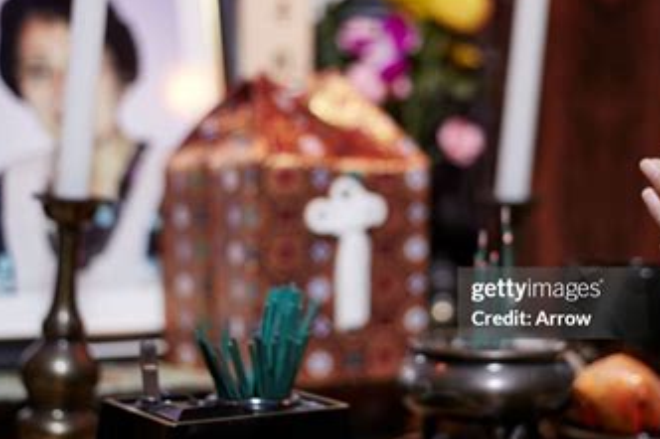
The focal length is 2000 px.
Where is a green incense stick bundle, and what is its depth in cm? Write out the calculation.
Position in the image: (261, 350)
Endpoints: (217, 392), (317, 302)
Span in pixels = √((317 − 217)² + (392 − 302)²) = 135 px
True span ≈ 8.3 cm
Depth = focal length × true span ÷ span in pixels = 2000 × 8.3 ÷ 135 = 123.0 cm
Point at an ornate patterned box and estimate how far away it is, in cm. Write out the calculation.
Position in the image: (299, 225)
Endpoints: (215, 110), (398, 364)
Span in pixels = √((398 − 215)² + (364 − 110)²) = 313 px
True span ≈ 23.9 cm
Depth = focal length × true span ÷ span in pixels = 2000 × 23.9 ÷ 313 = 152.7 cm
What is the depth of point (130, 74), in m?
1.622
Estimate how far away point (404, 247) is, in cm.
155.7
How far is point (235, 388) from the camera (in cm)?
124.0
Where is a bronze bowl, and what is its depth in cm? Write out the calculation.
Position in the image: (484, 394)
Endpoints: (406, 398), (569, 390)
Span in pixels = √((569 − 406)² + (398 − 390)²) = 163 px
True span ≈ 10.6 cm
Depth = focal length × true span ÷ span in pixels = 2000 × 10.6 ÷ 163 = 130.1 cm
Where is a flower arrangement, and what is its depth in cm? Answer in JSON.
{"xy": [412, 52], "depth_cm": 197.2}
